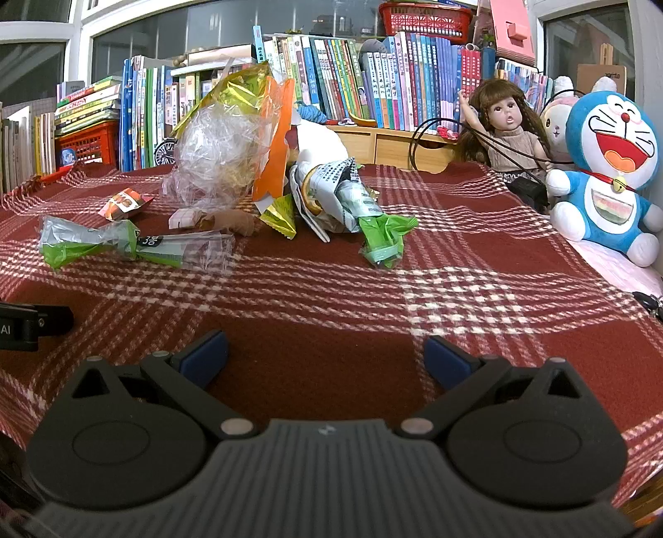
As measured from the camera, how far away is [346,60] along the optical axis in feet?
1.912

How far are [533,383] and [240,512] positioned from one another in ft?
0.246

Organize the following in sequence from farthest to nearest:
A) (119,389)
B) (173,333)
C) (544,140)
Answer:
1. (544,140)
2. (173,333)
3. (119,389)

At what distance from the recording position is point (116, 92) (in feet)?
1.742

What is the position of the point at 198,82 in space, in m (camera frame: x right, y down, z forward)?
(-0.303, -0.423, 0.582)

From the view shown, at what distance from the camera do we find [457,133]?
569 mm

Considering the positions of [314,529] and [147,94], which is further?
[147,94]

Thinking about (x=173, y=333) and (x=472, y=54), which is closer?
(x=173, y=333)

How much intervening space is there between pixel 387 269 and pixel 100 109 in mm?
788

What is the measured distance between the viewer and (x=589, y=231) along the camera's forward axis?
0.321 m

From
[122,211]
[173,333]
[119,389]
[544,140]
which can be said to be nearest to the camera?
[119,389]

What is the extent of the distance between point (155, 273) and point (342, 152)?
10.00 inches

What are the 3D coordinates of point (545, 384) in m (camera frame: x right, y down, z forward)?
(0.058, 0.032, 0.063)

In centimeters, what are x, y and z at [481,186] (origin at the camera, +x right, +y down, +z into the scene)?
(26.0, -13.4, 46.9)

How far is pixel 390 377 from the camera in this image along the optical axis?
13.6 cm

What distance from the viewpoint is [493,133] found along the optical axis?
1.605 feet

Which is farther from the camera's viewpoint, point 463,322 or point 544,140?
point 544,140

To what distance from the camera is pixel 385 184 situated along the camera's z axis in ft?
1.526

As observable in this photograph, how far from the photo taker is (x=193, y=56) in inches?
22.04

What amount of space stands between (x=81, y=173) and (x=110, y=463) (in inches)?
30.51

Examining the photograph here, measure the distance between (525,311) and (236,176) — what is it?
27.9 centimetres

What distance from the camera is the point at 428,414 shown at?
60mm
